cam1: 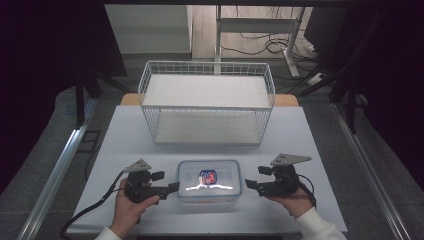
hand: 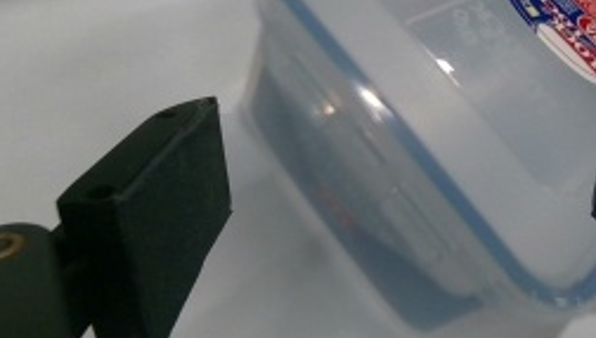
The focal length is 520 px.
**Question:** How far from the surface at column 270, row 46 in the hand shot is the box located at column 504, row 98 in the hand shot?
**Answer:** 6.3 centimeters

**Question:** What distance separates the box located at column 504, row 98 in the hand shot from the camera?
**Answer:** 13.0 centimeters

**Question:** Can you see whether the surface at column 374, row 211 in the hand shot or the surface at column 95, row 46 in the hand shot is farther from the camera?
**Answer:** The surface at column 95, row 46 in the hand shot

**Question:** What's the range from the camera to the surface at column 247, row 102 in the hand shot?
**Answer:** 19.4 centimeters

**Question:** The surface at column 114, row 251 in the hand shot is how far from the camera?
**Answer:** 7.6 centimeters

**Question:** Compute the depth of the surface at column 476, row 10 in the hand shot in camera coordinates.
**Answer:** 14.3 centimeters

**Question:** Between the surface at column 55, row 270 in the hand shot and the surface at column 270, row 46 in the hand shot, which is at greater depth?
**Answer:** The surface at column 270, row 46 in the hand shot

